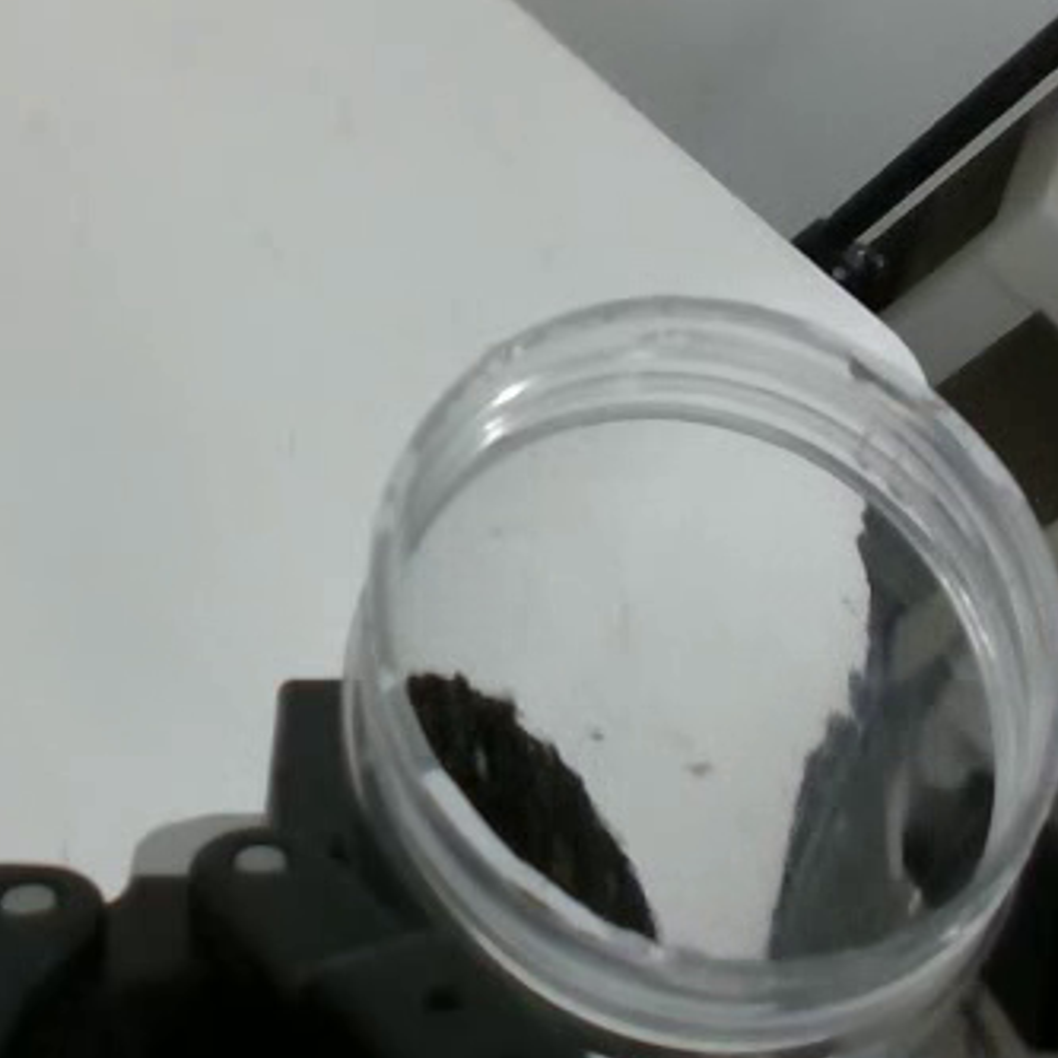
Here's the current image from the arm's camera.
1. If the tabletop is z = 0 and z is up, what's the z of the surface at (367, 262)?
0.0 cm.
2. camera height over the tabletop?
42.9 cm.
